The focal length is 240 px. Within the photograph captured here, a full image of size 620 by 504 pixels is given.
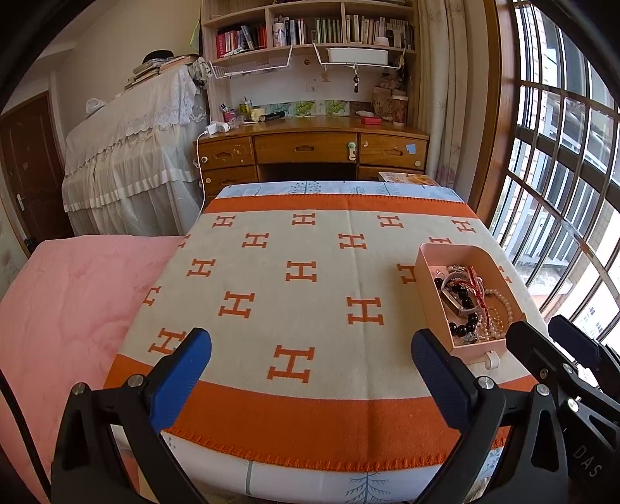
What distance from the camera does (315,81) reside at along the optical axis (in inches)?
46.91

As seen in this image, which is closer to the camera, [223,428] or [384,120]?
[223,428]

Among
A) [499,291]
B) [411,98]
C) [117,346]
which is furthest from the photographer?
[411,98]

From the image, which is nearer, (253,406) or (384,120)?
(253,406)

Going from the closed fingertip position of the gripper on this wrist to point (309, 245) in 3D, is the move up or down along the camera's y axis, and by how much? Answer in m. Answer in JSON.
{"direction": "up", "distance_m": 0.066}

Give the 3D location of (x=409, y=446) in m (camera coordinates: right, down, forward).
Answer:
(0.099, 0.178, 0.166)

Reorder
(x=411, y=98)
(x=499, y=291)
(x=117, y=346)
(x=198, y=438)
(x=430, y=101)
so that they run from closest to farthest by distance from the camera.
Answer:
(x=198, y=438) < (x=499, y=291) < (x=117, y=346) < (x=430, y=101) < (x=411, y=98)

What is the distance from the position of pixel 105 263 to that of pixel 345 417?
34.52 inches

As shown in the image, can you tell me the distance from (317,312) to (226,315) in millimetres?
124

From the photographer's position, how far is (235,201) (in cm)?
55.7

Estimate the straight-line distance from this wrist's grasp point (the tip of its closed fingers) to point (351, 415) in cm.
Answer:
14.3

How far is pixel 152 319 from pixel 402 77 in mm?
1595

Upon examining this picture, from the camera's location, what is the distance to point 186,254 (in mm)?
410

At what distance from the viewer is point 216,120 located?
1.188 meters

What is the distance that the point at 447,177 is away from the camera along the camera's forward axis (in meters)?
0.959

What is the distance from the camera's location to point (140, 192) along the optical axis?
112.7 cm

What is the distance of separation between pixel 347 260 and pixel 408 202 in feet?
0.855

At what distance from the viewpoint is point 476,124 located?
2.216 feet

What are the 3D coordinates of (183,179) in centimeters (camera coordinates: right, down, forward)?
(-69.6, -46.7, 114.1)

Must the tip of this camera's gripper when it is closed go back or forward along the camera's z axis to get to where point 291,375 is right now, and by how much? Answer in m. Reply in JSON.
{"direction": "forward", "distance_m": 0.109}

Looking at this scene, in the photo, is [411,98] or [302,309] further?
[411,98]

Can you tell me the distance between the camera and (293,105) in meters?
1.317

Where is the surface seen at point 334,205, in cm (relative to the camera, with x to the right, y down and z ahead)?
(5.7, -12.6, 50.9)

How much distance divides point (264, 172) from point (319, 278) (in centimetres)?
97.4

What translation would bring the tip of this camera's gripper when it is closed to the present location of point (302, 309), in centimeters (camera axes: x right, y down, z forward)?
(-0.8, 2.5, 17.7)

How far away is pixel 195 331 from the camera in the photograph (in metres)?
0.101

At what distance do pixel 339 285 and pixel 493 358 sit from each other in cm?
23.0
